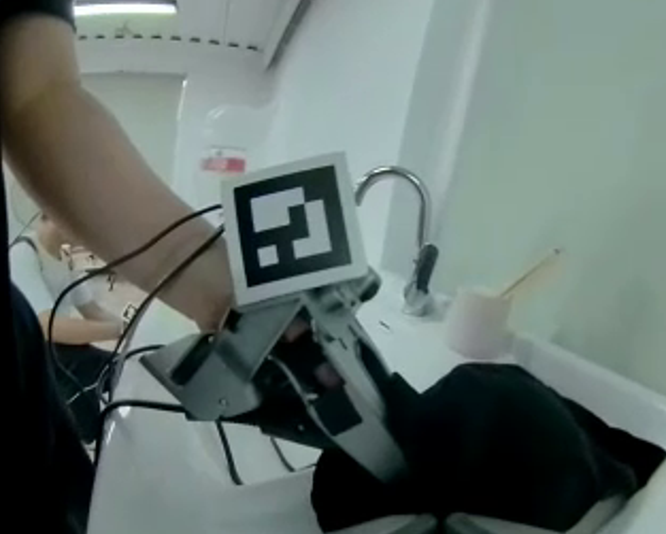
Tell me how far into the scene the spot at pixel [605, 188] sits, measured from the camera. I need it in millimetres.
Approx. 447 millimetres.
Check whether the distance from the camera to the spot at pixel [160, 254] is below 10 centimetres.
No.
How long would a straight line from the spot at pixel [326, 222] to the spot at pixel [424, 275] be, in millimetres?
Approx. 388 millimetres.
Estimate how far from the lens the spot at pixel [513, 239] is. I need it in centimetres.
Approx. 63.5 centimetres.
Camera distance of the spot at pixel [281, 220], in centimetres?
Approx. 16.1 centimetres.
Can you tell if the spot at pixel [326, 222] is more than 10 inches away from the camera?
No.
